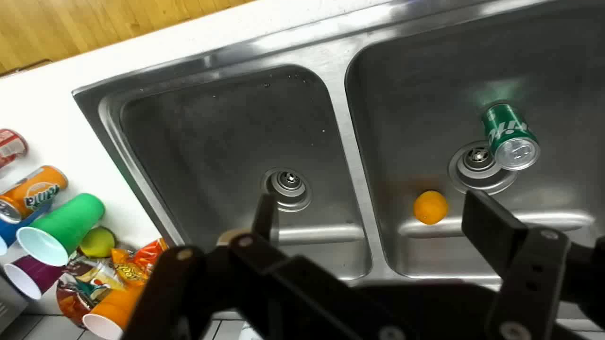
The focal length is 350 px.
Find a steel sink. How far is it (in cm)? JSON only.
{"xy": [352, 155], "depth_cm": 49.7}
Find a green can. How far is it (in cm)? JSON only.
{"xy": [504, 123], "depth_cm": 48.2}
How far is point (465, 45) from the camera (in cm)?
48.3
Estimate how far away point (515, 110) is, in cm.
51.2
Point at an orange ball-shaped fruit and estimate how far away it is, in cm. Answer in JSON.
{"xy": [430, 207], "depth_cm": 61.3}
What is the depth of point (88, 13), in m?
1.534
